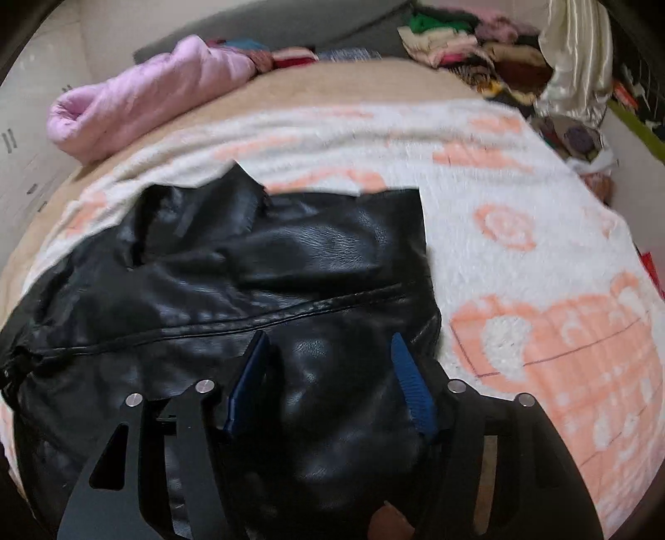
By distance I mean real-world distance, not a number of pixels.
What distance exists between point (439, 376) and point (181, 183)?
0.333 meters

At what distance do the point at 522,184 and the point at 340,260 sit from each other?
0.248 meters

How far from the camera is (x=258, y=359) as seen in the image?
91mm

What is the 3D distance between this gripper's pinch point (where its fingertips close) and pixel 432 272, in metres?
0.079

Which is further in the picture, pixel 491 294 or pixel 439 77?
pixel 439 77

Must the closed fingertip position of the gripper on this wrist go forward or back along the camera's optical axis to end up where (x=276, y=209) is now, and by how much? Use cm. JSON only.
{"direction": "forward", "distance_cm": 5.7}

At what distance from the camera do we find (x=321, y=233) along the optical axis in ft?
0.391

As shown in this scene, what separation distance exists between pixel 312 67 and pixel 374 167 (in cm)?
118.1

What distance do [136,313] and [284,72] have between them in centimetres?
129.9

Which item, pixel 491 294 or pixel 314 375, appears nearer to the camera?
pixel 314 375

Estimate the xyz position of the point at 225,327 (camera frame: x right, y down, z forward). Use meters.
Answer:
(-0.051, 0.026, 0.113)

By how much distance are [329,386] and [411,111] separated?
0.454 metres

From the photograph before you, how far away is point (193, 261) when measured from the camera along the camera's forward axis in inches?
5.00

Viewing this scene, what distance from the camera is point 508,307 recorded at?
5.22 inches

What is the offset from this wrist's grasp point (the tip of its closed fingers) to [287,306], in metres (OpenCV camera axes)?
(-0.021, -0.021, -0.015)

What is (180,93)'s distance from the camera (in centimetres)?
60.5

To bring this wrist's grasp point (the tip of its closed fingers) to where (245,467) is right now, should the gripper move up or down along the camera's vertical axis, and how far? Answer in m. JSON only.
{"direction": "down", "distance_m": 0.044}

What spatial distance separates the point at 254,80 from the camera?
897 millimetres

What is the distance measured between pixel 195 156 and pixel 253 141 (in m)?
0.097

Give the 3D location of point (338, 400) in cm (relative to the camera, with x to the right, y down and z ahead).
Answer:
(0.3, 5.1, 9.2)

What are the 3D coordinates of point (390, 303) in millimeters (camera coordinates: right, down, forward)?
(26, 13, 110)

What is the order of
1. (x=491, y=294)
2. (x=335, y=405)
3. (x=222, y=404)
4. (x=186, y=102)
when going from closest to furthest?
(x=222, y=404) → (x=335, y=405) → (x=491, y=294) → (x=186, y=102)

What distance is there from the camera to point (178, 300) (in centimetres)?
12.0

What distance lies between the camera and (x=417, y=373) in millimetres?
77

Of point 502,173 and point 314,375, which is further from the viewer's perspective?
point 502,173

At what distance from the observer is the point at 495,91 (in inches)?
33.58

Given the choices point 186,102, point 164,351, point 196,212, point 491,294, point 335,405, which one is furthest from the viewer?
point 186,102
